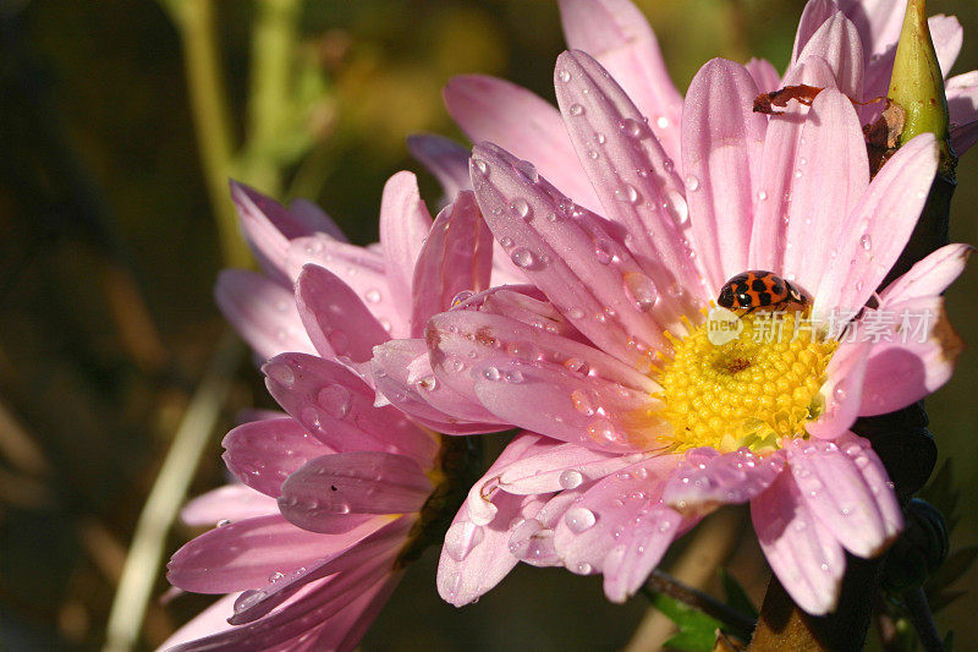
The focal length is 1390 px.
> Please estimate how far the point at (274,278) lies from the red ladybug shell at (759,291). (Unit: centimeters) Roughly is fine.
approx 4 centimeters
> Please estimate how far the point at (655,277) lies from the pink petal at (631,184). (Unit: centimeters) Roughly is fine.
approx 1 centimeter
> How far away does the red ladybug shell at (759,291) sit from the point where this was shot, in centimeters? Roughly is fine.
The camera is 11 centimeters from the red ladybug shell at (759,291).
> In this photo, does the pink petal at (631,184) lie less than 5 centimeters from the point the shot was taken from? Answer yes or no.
No.
